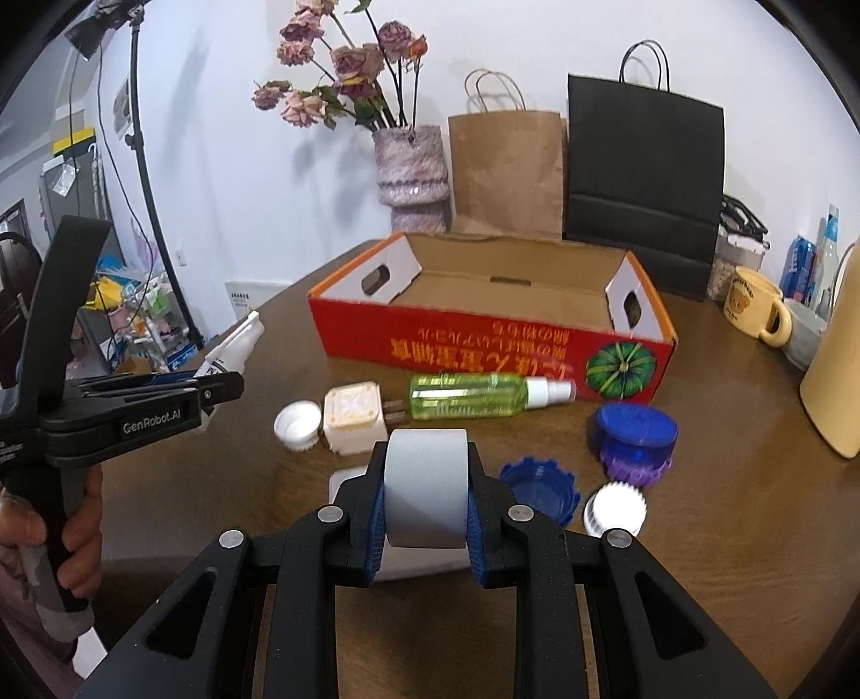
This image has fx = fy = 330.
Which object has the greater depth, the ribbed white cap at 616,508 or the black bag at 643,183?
The black bag
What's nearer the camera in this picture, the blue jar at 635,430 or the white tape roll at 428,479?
The white tape roll
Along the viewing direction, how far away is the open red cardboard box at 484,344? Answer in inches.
Around 10 inches
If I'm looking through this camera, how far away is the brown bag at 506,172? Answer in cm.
Around 47 centimetres
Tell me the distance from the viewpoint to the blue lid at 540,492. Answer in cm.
Around 19 centimetres
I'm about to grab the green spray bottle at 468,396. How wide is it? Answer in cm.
Around 3 centimetres
